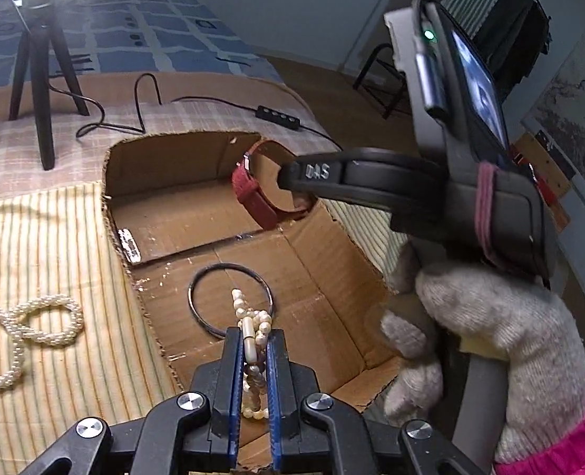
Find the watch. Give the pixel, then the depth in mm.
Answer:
[256, 195], 196 mm

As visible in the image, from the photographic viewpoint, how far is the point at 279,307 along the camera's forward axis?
0.900ft

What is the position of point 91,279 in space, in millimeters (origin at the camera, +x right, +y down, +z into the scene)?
(-157, 32, 219)

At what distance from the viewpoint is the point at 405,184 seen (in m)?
0.104

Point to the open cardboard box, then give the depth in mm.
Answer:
(351,253), 278 mm

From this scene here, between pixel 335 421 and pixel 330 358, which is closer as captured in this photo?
pixel 335 421

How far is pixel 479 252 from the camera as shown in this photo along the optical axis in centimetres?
10.2

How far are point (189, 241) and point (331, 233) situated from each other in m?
0.126

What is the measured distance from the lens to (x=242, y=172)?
0.655 ft

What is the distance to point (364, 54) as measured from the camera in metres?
1.968

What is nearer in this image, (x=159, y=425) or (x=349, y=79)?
(x=159, y=425)

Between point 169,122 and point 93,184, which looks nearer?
point 93,184

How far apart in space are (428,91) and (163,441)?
5.03 inches

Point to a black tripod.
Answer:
(38, 81)

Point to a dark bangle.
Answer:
(230, 300)

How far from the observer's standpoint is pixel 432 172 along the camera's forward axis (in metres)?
0.103

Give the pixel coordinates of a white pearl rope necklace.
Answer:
(9,334)

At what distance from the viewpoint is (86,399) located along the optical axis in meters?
0.165

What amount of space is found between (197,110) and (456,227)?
415 mm

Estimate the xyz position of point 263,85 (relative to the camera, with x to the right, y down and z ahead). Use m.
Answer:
(-0.048, -0.294, 0.575)

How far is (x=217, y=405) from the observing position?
2.87 inches

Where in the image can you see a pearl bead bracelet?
(250, 321)

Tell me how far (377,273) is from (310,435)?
0.208 m
